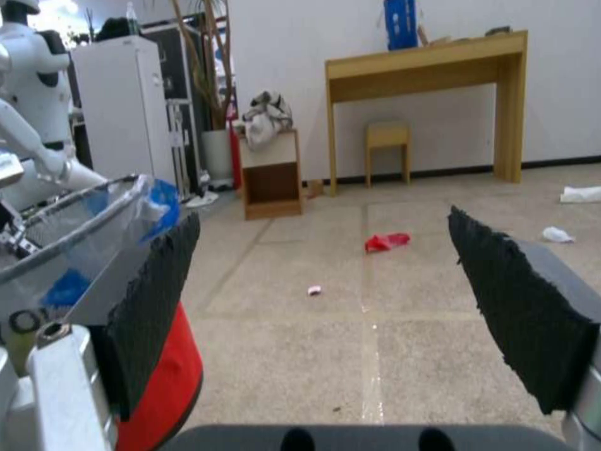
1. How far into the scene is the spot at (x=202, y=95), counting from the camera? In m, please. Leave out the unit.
3.30
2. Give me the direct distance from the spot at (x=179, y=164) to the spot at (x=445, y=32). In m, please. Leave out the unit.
2.50
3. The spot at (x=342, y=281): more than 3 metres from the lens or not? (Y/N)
N
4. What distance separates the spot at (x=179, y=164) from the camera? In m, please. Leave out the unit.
2.94
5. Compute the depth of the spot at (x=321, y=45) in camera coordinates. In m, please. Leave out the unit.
2.72
